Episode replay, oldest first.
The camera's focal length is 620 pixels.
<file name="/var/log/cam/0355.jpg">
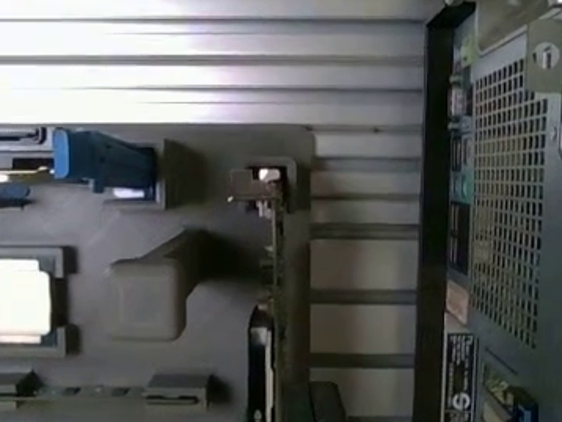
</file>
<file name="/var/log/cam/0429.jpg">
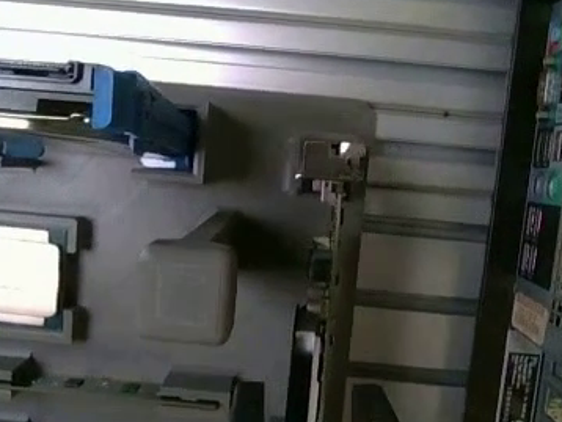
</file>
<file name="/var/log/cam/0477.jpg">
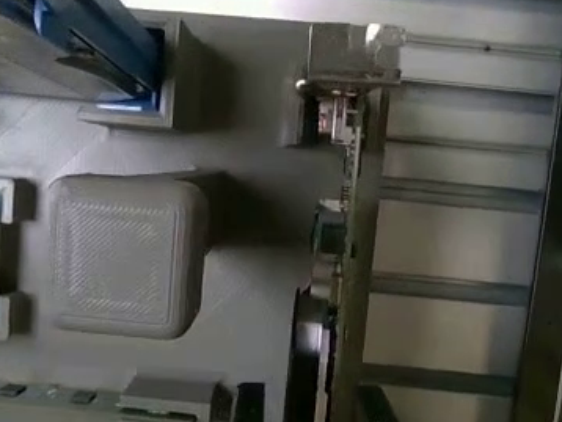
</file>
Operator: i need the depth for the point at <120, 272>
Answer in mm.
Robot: 110 mm
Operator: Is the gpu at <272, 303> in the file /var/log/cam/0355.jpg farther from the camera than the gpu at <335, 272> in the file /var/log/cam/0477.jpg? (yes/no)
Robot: yes
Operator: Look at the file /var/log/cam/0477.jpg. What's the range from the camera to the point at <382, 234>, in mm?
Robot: 259 mm
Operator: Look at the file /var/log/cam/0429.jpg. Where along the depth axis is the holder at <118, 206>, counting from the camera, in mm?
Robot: 319 mm
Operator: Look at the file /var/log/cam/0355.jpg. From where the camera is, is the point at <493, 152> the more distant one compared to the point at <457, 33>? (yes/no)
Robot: no
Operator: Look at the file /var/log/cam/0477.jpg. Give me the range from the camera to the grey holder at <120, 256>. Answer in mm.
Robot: 109 mm
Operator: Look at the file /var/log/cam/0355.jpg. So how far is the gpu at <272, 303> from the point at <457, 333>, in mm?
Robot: 129 mm
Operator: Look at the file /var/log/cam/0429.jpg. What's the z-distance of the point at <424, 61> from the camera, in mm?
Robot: 320 mm
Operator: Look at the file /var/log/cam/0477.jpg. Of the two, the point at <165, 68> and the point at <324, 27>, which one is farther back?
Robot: the point at <165, 68>
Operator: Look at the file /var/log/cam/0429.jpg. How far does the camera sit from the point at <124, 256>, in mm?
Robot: 320 mm
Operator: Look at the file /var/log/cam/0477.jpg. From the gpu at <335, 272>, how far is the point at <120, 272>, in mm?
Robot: 83 mm
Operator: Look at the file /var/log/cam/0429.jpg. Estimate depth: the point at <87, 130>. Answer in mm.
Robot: 171 mm
